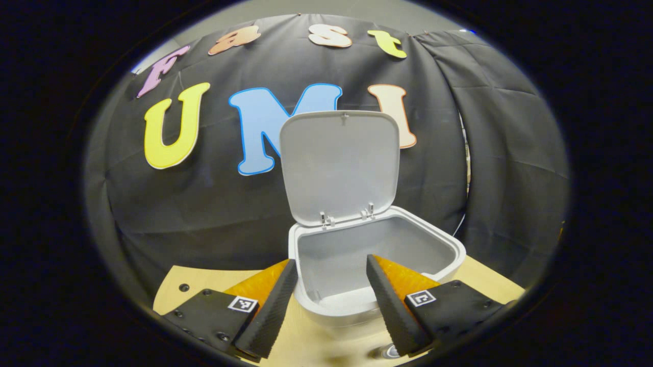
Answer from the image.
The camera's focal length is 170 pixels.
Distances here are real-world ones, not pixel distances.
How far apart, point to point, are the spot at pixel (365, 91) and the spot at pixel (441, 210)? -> ~60.1 centimeters
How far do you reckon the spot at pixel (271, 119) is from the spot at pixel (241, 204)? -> ~33.7 centimeters
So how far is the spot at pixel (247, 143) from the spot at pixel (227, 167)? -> ~11.2 centimeters
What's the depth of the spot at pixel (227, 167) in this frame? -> ~46.2 centimeters
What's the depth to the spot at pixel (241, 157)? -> ~47.2 centimeters
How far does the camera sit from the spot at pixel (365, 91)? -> ~52.3 centimeters
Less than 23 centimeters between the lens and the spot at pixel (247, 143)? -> nope
